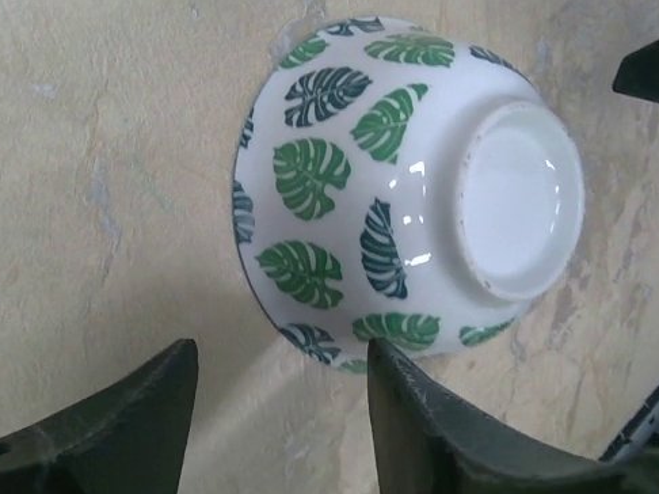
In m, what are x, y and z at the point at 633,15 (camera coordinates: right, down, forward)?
(0.149, -0.114, 0.266)

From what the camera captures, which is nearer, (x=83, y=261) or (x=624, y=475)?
(x=624, y=475)

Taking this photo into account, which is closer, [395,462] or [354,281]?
[395,462]

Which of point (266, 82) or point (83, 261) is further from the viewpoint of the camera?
point (266, 82)

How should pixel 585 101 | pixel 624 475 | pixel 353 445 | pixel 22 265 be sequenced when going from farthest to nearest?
pixel 585 101 → pixel 353 445 → pixel 22 265 → pixel 624 475

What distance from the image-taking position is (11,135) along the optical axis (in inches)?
4.85

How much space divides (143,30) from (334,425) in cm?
13.7

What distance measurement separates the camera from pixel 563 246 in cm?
15.8

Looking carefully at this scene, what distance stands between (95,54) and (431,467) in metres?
0.123

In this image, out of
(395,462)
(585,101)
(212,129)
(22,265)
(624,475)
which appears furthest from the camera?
(585,101)

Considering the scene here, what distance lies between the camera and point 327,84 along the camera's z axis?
14.6 centimetres

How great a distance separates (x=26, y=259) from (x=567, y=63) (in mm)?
229

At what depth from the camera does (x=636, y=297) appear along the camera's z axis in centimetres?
28.9

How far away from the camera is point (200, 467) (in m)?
0.156

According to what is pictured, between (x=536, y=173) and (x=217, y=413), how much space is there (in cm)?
11.6

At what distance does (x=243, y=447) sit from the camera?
6.43 inches

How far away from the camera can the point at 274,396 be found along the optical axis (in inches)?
6.63

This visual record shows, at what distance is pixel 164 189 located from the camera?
14.4 cm

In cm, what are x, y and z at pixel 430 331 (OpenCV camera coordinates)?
(2.8, 2.4, 14.7)

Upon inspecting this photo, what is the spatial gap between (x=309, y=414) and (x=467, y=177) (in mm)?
95

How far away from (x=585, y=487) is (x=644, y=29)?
0.298 m

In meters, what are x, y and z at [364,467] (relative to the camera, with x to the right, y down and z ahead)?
(0.013, 0.081, 0.191)

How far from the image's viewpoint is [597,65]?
25.2 cm
